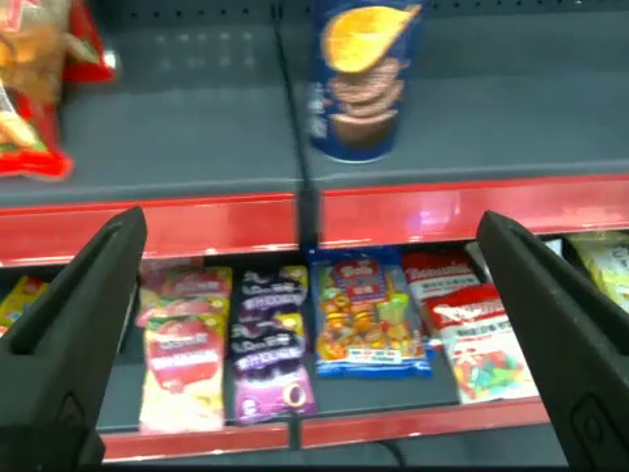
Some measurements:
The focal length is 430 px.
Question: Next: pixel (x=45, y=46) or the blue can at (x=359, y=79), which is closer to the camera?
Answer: the blue can at (x=359, y=79)

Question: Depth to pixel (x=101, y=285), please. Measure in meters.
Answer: around 0.091 meters

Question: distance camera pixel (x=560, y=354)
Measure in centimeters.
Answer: around 9.6 centimeters

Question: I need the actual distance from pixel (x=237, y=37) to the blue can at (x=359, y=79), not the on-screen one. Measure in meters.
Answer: around 0.271 meters

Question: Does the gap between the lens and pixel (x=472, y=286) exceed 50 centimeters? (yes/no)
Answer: yes

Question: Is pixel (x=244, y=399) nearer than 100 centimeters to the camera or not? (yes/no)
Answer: yes

